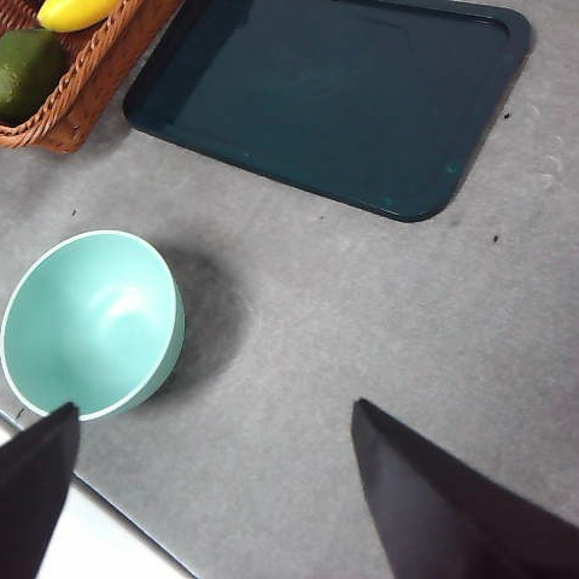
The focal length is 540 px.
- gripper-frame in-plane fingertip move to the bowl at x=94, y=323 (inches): left 3.3, down 3.6
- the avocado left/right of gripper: left
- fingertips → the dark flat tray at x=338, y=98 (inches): 12.5
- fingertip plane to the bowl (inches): 9.6
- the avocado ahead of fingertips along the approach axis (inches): 14.6
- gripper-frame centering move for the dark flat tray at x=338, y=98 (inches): right 3.4, up 2.3
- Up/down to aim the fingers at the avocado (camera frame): up
